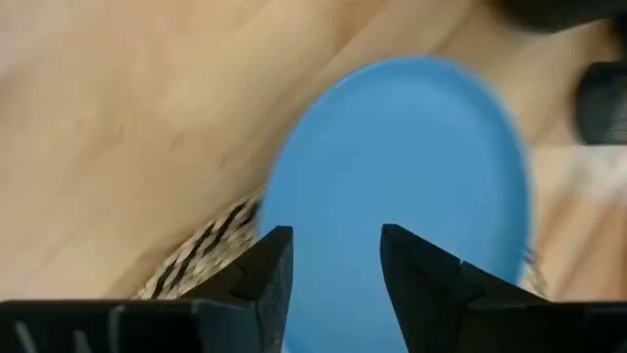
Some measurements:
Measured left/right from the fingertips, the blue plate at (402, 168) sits 5 cm to the right.
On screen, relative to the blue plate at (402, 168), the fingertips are lower.
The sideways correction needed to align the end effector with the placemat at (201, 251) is 7 cm to the left.
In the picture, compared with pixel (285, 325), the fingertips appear higher.
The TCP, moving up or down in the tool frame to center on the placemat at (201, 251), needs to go 4 cm down.
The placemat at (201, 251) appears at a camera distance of 17 cm.
